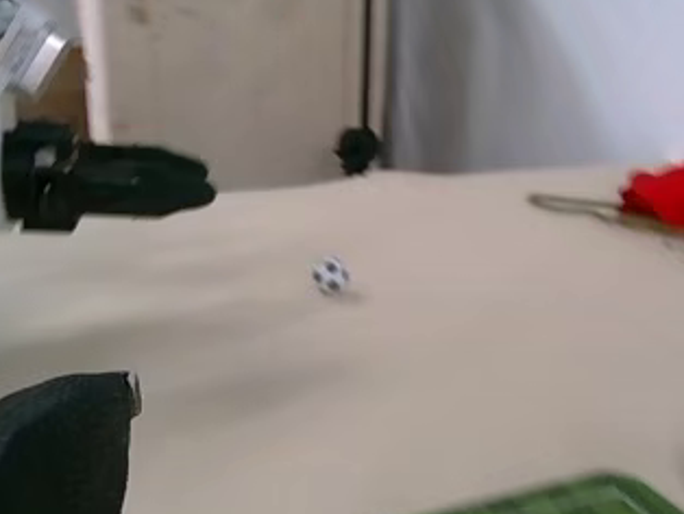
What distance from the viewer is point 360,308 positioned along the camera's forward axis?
524 mm

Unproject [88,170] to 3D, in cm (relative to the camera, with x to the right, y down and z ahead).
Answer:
(-13.1, -4.4, 46.0)

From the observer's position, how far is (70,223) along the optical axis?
0.47 m

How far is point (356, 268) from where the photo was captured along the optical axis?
0.60 meters

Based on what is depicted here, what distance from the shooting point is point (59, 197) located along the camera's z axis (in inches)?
18.09

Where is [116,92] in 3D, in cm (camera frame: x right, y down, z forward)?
(-30.5, -22.3, 121.7)

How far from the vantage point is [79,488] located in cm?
8.5

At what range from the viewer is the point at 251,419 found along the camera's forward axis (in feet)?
1.26

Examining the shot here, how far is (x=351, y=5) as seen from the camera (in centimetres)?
128.2

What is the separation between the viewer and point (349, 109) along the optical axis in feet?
4.31

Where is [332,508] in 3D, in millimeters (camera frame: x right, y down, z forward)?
(-3, 94, 316)

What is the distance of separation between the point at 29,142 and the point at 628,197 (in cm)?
50.0

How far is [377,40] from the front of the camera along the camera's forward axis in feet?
4.29

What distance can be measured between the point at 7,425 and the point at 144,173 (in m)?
0.40
